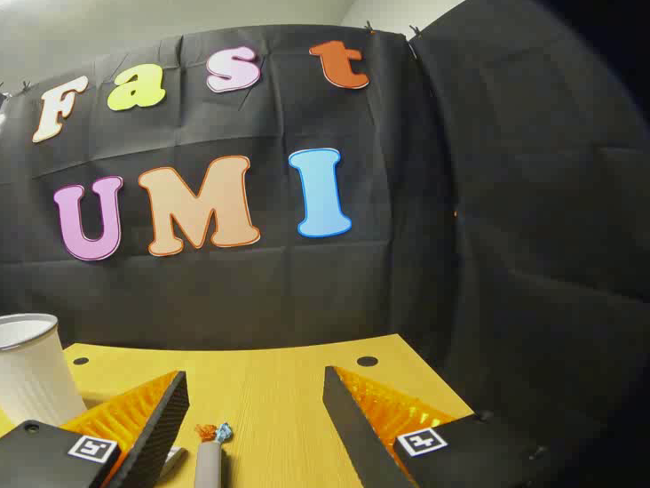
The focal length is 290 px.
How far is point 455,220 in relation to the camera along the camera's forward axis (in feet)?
2.452

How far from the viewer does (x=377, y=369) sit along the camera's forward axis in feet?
1.812

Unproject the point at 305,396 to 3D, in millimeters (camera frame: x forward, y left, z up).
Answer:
(458, 20, -303)

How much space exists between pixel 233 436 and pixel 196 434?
5.6 centimetres

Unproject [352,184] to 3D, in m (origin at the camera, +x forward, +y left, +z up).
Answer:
(0.680, -0.069, 0.158)

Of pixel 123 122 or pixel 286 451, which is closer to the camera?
pixel 286 451

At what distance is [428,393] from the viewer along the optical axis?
17.65 inches

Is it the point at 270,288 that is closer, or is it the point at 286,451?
the point at 286,451

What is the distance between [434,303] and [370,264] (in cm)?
23.7

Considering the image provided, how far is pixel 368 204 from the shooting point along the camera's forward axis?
68.9 centimetres

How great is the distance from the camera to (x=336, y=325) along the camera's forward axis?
70.2cm

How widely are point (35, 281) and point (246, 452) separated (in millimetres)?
804

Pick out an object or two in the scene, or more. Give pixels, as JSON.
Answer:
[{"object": "broom", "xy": [206, 482]}]

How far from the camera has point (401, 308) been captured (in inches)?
28.91

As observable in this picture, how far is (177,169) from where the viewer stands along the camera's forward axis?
0.598m

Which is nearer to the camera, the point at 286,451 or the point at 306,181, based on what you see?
the point at 286,451

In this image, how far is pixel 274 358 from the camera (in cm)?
61.6

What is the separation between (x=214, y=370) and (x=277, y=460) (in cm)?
31.5
